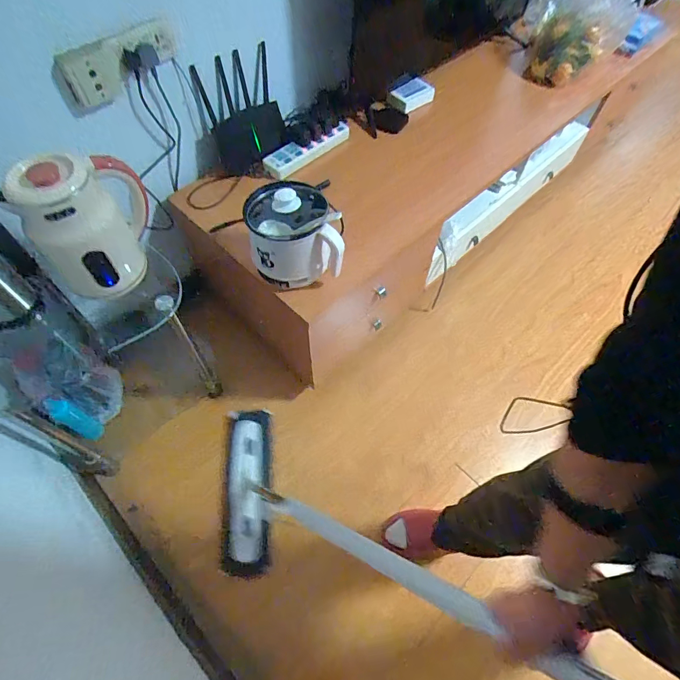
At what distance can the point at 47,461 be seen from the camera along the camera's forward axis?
87.8 centimetres

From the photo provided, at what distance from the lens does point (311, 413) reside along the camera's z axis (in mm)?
1198

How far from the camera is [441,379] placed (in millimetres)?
1323

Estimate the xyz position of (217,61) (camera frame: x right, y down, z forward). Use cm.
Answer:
(-27.4, -62.4, 92.3)

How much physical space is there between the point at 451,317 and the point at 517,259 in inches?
13.04

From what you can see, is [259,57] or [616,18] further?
[616,18]

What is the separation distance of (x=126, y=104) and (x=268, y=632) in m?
1.183

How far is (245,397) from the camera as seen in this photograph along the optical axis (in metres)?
1.160

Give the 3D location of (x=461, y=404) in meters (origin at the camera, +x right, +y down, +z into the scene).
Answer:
(0.388, 0.205, 1.314)

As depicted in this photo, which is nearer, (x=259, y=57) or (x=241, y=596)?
(x=241, y=596)

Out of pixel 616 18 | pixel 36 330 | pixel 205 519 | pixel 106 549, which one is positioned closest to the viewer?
pixel 36 330

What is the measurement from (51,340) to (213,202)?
1.554 ft

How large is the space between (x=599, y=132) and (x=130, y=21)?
1.736 m

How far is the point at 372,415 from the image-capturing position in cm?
122.7

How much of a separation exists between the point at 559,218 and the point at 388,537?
1492mm

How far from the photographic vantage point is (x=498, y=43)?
55.38 inches

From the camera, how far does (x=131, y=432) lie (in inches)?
40.69

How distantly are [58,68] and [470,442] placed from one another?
133.5cm

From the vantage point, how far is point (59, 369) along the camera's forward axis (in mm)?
892

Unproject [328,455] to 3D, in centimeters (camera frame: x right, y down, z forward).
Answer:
(-3.3, 32.6, 116.3)

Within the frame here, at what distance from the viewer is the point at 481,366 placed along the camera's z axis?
1.368m

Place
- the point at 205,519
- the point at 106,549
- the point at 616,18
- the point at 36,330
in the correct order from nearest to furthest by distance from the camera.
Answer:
the point at 36,330 < the point at 106,549 < the point at 205,519 < the point at 616,18

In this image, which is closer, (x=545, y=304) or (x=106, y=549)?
(x=106, y=549)
